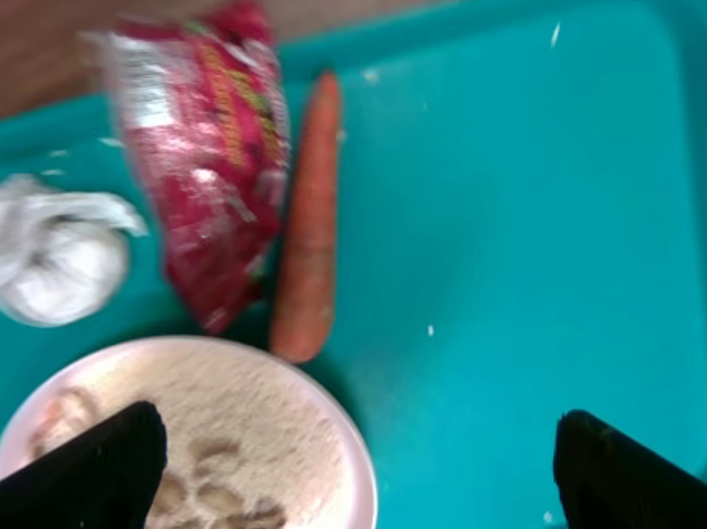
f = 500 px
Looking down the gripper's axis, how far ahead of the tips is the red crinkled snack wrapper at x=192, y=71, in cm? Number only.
14.2
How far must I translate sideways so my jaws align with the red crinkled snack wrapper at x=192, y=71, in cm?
6.8 left
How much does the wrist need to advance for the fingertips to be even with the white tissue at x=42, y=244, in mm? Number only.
124
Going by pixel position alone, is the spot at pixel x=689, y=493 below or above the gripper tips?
below
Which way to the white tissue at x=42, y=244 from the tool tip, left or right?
left
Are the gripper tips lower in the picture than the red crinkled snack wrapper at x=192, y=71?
yes
